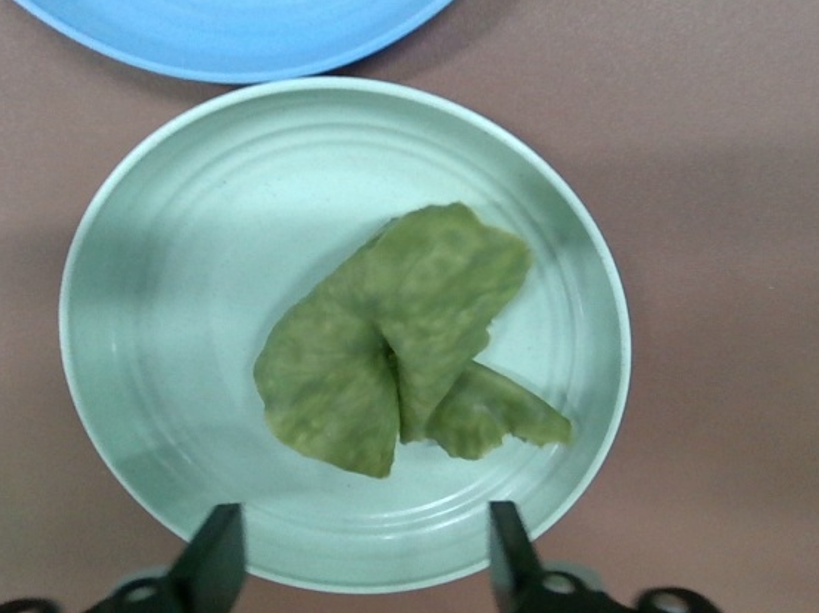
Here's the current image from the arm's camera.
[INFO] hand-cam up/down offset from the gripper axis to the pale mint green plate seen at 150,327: Up: 4.8 cm
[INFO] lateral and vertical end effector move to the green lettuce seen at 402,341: Right: 1.0 cm and up: 4.9 cm
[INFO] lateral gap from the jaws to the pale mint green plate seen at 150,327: Left: 8.5 cm
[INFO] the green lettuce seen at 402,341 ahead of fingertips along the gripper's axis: 2.3 cm
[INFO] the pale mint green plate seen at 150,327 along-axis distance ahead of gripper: 6.0 cm
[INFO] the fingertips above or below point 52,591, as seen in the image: Above
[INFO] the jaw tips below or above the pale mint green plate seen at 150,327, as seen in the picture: Below
